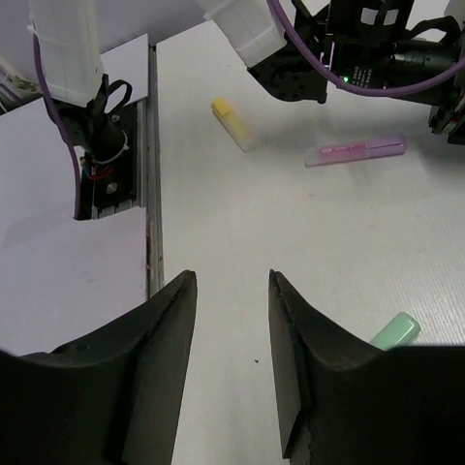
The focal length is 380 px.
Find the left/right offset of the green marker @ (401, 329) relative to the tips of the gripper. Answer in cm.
14.6 right
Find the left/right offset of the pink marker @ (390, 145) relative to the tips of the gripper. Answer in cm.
17.0 right
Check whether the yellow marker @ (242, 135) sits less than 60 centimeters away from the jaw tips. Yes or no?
Yes.
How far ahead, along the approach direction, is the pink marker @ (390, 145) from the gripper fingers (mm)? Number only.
281
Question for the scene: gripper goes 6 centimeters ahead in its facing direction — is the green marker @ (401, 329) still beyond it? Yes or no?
Yes.
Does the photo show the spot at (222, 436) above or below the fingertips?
Below.
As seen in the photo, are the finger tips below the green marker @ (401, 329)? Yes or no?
No.
